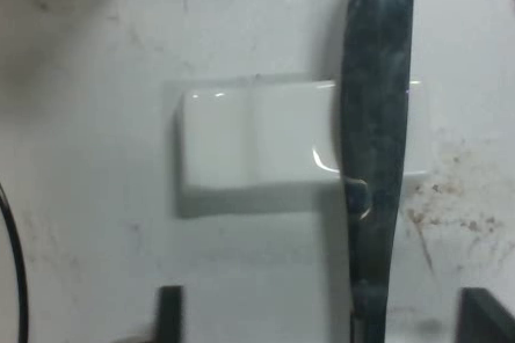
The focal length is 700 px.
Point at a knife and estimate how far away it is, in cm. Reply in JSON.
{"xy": [375, 78], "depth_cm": 19.5}
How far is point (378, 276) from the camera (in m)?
0.20
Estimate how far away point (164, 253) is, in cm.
21.1
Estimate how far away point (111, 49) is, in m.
0.22
